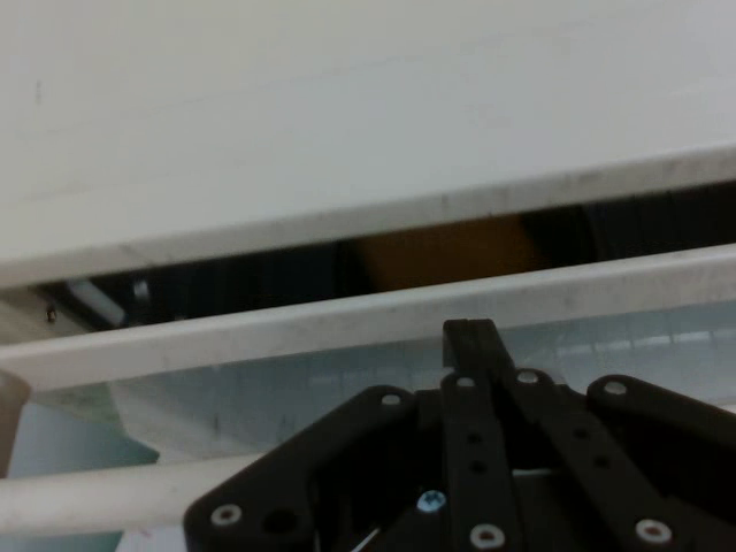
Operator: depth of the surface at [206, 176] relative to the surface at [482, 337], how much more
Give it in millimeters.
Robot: 43 mm.
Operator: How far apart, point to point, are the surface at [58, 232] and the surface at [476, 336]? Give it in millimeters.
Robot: 136 mm.
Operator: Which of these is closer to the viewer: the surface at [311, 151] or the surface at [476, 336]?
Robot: The surface at [476, 336].
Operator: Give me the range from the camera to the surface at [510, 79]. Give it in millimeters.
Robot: 212 mm.
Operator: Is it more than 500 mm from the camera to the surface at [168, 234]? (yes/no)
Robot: No.
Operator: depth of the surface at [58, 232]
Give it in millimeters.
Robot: 221 mm.
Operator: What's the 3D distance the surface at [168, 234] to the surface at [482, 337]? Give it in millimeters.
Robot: 101 mm.
